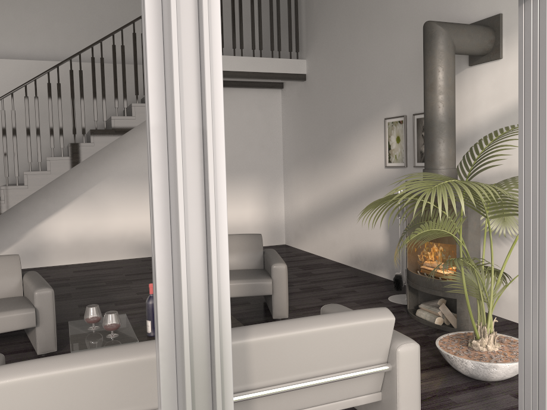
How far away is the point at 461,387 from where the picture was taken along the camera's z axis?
3.36 meters

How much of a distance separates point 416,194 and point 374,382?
0.99 meters

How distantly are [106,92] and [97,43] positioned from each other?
1135 millimetres

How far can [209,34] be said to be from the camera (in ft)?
5.34

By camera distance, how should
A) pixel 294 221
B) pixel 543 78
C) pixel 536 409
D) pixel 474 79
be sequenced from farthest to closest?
pixel 294 221
pixel 474 79
pixel 536 409
pixel 543 78

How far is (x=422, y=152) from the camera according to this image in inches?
221

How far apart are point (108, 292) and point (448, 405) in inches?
165

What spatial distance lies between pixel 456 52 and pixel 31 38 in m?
6.83

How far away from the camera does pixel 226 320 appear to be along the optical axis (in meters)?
1.76

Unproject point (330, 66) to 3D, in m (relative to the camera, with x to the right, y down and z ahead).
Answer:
(0.80, -1.94, 7.38)

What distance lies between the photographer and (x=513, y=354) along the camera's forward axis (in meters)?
3.38

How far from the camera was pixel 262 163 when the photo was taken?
29.5 feet

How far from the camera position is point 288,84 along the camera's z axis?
28.5 feet

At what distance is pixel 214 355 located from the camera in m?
1.71

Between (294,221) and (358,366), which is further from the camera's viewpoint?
(294,221)

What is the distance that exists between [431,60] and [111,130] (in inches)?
173

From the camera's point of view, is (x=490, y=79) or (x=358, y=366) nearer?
(x=358, y=366)

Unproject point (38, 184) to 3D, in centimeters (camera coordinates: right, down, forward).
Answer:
(-302, -27, 677)

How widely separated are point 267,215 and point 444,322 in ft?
15.9

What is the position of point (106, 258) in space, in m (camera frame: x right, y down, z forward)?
(-2.56, 0.82, 8.11)

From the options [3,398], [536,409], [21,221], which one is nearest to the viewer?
[3,398]

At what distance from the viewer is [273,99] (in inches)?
353

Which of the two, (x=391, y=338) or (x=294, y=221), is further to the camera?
(x=294, y=221)
